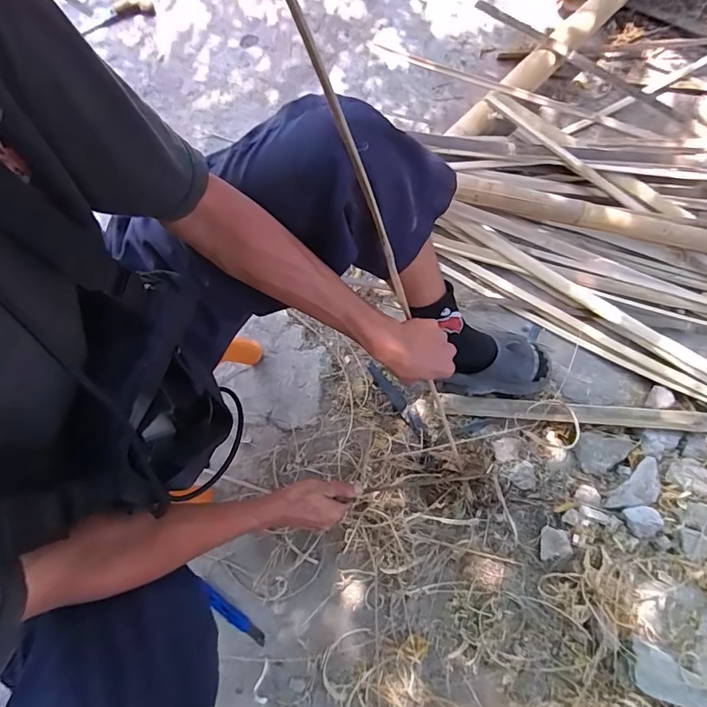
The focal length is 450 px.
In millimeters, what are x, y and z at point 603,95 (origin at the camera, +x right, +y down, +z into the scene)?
(615, -635, 1077)

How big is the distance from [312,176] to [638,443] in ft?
2.54

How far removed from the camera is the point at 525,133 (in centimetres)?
93.7

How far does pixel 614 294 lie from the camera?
0.94 meters

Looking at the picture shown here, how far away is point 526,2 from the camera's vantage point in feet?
3.90

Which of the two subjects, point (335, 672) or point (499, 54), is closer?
point (335, 672)

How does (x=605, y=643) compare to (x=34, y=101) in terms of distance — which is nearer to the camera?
(x=34, y=101)

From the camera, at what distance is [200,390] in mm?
444

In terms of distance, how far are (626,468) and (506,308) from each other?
37.8 centimetres

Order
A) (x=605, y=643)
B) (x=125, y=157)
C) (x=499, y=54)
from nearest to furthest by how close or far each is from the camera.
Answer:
(x=125, y=157) → (x=605, y=643) → (x=499, y=54)

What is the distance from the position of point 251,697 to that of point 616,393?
0.88 metres

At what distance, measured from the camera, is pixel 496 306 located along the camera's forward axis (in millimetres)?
937

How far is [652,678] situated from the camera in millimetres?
698

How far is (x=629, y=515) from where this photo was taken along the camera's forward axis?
781 millimetres

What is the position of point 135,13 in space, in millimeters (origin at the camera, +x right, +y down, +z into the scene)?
(-582, -908, 1191)

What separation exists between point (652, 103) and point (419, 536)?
1136mm

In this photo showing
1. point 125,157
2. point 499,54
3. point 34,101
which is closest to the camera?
point 34,101

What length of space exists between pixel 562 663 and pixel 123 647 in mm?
711

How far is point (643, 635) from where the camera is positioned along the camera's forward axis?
2.431ft

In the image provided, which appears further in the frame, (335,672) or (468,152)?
(468,152)

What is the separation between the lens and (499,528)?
808 millimetres

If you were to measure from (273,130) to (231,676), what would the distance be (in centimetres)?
85.0

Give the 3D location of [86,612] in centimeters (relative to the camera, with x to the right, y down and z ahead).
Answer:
(-25.8, 25.0, 43.8)
